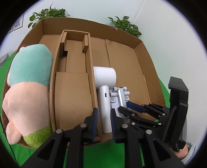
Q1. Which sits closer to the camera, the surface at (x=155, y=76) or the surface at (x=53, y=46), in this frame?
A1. That would be the surface at (x=53, y=46).

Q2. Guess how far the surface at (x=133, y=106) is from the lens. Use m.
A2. It's 0.198 metres away.

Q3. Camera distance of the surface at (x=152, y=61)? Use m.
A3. It's 0.280 metres away.

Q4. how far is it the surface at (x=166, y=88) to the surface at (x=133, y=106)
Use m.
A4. Looks like 0.551 metres.

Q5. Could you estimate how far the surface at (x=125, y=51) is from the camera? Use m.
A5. Depth: 0.328 metres.

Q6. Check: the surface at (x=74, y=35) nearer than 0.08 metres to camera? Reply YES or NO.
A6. NO.

